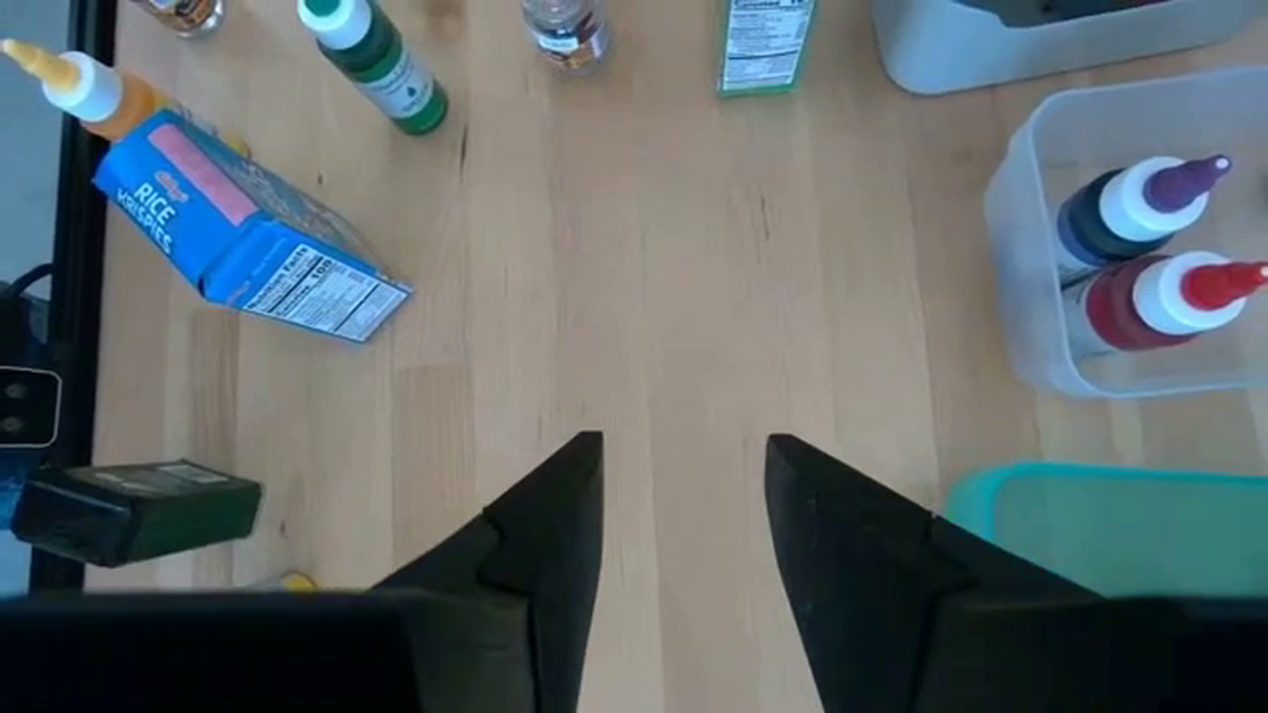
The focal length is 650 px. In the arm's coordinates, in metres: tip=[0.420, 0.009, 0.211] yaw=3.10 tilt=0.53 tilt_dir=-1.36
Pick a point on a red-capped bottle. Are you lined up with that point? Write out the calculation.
Red-capped bottle: pixel (1142, 307)
Going straight down, the gripper lands at: (715, 453)
Offset right in the picture ~ 0.155 m
Offset up in the picture ~ 0.053 m
Picture right, in the arm's axes = (cos(yaw), sin(yaw)) = (cos(3.10), sin(3.10)) = (-0.999, 0.042)
Picture up, in the arm's axes = (-sin(yaw), cos(yaw)) = (-0.042, -0.999)
Move = offset right * picture right + offset up * picture up = 0.155 * (-0.999, 0.042) + 0.053 * (-0.042, -0.999) = (-0.157, -0.046) m
Goal = tip + move = (0.420, 0.009) + (-0.157, -0.046) = (0.263, -0.037) m
Length of the move = sqrt((-0.157)**2 + (-0.046)**2) = 0.164 m
Lined up (within 0.02 m)? 0.164 >= 0.02, so no
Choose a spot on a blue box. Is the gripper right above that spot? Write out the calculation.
Blue box: pixel (266, 250)
Going straight down, the gripper lands at: (715, 453)
Offset right in the picture ~ -0.168 m
Offset up in the picture ~ 0.077 m
Picture right, in the arm's axes = (cos(yaw), sin(yaw)) = (cos(3.10), sin(3.10)) = (-0.999, 0.042)
Picture up, in the arm's axes = (-sin(yaw), cos(yaw)) = (-0.042, -0.999)
Move = offset right * picture right + offset up * picture up = -0.168 * (-0.999, 0.042) + 0.077 * (-0.042, -0.999) = (0.165, -0.084) m
Goal = tip + move = (0.420, 0.009) + (0.165, -0.084) = (0.585, -0.075) m
Length of the move = sqrt(0.165**2 + (-0.084)**2) = 0.185 m
Lined up (within 0.02 m)? 0.185 >= 0.02, so no
